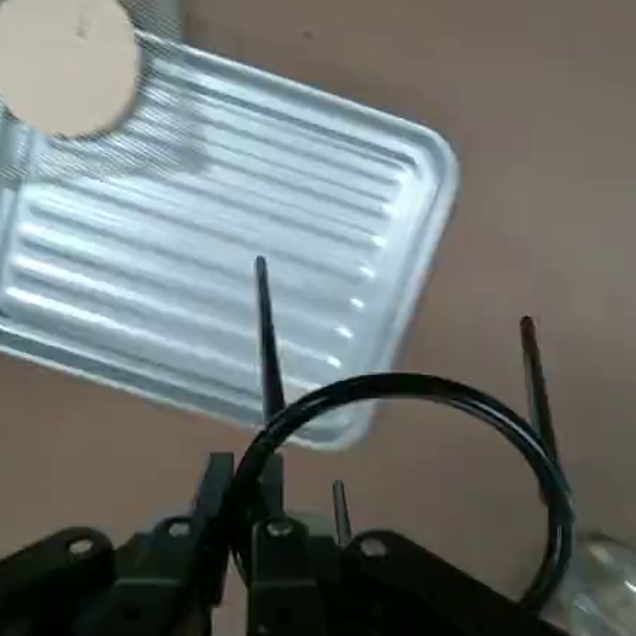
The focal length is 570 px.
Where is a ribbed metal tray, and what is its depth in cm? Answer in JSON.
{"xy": [110, 248], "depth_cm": 33.9}
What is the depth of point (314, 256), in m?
0.339
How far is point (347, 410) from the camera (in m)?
0.349
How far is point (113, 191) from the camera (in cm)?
33.3
